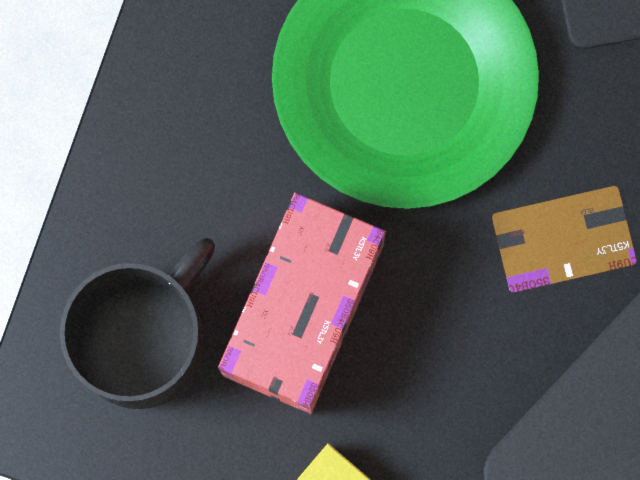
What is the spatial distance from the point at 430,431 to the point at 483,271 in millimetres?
111

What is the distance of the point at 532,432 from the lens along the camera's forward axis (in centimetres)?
149.4

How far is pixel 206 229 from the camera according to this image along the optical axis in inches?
59.96

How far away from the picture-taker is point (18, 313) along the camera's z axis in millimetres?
1516

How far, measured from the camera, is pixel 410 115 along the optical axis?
152.9 centimetres

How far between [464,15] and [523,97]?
69 millimetres

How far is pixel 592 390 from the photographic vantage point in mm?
1497

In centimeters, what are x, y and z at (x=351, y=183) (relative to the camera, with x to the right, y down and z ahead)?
(2.1, -3.7, 150.8)

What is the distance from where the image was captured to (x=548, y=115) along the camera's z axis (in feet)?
5.027

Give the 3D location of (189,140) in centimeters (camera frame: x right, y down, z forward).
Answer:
(-8.7, -6.6, 153.1)

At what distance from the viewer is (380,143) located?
152.6 cm

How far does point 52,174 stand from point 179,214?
65.1cm

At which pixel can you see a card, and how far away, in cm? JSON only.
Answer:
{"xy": [564, 239], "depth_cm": 152.0}

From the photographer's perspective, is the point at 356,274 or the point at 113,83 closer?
the point at 356,274

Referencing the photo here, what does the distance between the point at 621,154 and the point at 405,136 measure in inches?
5.66

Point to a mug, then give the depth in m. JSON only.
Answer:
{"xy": [136, 331], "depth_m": 1.510}

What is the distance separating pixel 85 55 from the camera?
2.170m
